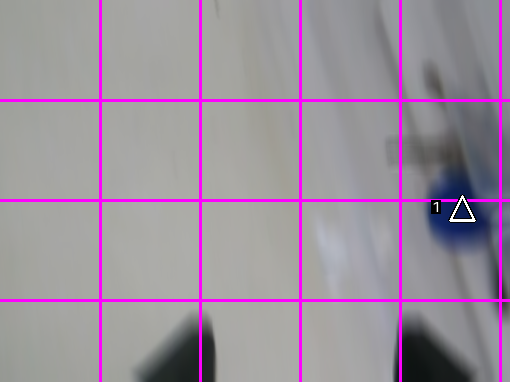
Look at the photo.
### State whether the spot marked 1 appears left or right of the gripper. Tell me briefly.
Right!

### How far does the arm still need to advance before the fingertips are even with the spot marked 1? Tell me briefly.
Looks like 0.129 m.

